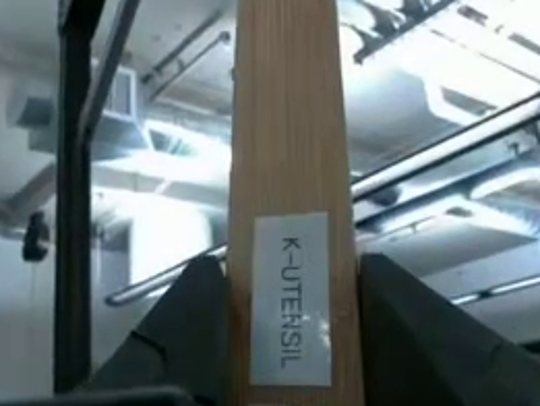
I want to know how far the handle seen at (286, 106) is from the camera. Measure in m. Return JSON. -> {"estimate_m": 0.11}
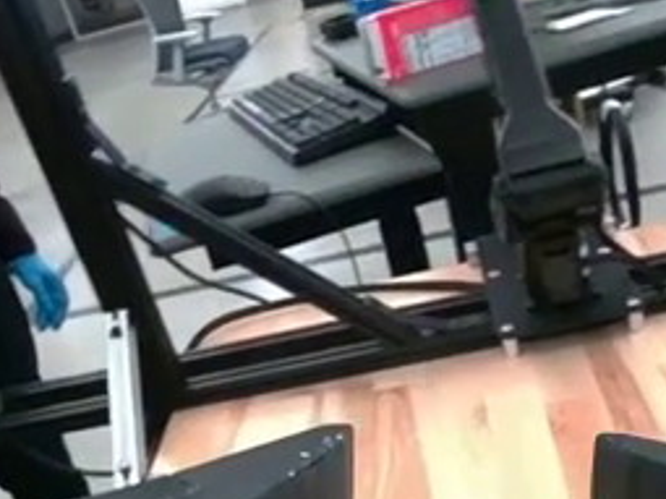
I want to know how far the spot at pixel (458, 82) is from the camera. Measure in m. Return JSON. -> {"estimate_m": 1.02}
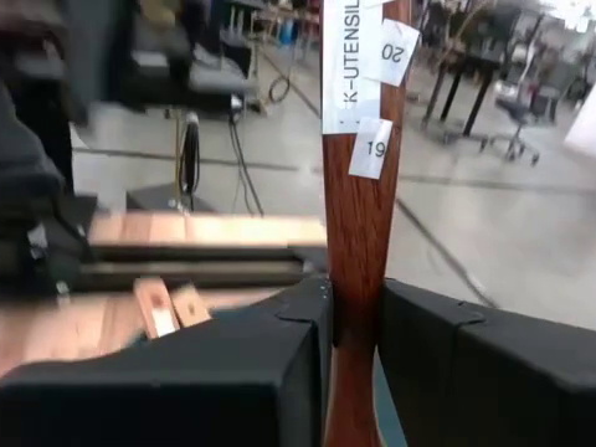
I want to know how far the dark brown wooden spoon seen at (359, 186) is from the camera. Measure in m. Return JSON. -> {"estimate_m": 0.09}
